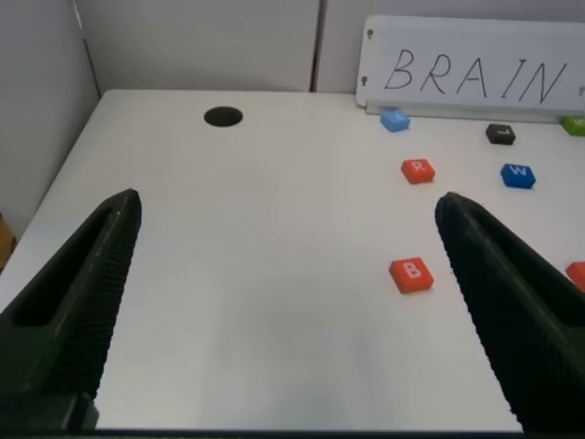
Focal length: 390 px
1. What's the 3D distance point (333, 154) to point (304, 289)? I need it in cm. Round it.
23 cm.
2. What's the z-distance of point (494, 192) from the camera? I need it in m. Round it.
0.51 m.
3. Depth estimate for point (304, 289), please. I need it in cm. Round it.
38 cm.
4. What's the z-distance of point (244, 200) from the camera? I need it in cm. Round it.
47 cm.
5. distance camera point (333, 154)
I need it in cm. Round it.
54 cm.
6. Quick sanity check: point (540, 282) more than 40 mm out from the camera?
Yes.
